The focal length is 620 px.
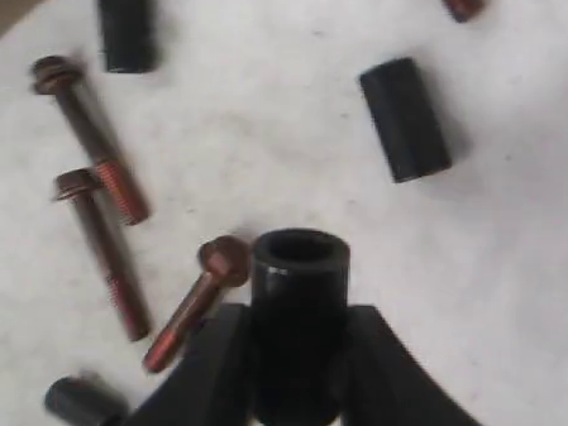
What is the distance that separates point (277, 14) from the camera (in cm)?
20.2

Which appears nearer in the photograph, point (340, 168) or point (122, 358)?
point (340, 168)

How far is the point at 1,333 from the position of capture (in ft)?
1.02

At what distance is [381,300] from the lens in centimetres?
20.2

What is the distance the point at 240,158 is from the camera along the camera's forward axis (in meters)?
0.22

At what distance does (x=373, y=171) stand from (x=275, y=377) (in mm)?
99

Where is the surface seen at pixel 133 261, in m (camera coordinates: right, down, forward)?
(-0.062, 0.020, 0.258)

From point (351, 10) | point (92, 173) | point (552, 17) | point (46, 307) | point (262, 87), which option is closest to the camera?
point (552, 17)

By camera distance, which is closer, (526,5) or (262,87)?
(526,5)

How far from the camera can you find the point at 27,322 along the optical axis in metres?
0.30

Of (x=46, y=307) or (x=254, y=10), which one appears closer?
(x=254, y=10)

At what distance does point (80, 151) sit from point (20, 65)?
0.161ft

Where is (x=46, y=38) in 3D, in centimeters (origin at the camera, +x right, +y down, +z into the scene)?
(-9.9, -7.3, 26.1)

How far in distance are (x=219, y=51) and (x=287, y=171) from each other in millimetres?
49

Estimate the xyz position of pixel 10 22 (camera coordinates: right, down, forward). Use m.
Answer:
(-0.115, -0.081, 0.263)

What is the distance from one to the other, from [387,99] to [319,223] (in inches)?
2.10

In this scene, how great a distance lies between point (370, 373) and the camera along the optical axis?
9.2 centimetres

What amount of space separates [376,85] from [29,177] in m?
0.18

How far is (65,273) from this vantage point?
0.922 ft

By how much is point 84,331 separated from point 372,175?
0.518 ft

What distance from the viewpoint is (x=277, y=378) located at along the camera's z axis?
0.11 metres

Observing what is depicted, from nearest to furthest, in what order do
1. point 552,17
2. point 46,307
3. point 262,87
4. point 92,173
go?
point 552,17, point 262,87, point 92,173, point 46,307

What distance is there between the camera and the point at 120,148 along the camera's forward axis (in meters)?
0.25
